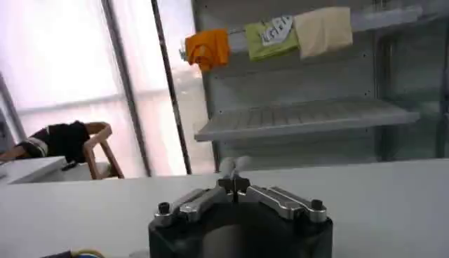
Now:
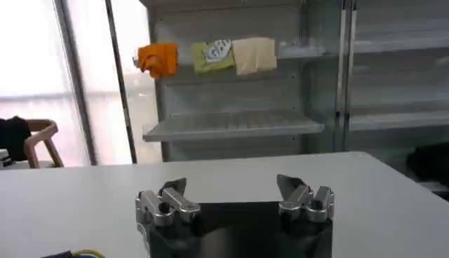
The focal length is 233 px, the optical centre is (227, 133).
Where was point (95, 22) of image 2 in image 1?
[140, 19]
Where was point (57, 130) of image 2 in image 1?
[111, 132]
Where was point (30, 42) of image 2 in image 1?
[84, 48]
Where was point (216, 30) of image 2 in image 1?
[268, 10]
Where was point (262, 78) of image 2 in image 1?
[325, 61]
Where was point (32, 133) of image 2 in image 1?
[90, 136]
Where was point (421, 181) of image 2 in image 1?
out of view
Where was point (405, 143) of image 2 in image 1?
out of view
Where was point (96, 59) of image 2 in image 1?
[143, 58]
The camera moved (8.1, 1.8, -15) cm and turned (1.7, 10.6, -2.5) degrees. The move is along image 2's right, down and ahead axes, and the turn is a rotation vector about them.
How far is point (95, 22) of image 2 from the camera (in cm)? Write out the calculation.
Same point in image 1: (140, 19)
Lens distortion: small
With the camera's turn undone = (140, 19) rotated by (-1.7, -10.6, 2.5) degrees = (94, 13)
Shift in y = 13 - 22 = -9 px, too small to triangulate
Depth ≈ 163.8 cm
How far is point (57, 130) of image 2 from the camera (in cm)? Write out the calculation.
Same point in image 1: (111, 132)
Lens distortion: small
With the camera's turn undone = (111, 132) rotated by (-1.7, -10.6, 2.5) degrees = (51, 133)
Shift in x = 51 - 57 = -6 px, too small to triangulate
Depth ≈ 157.5 cm
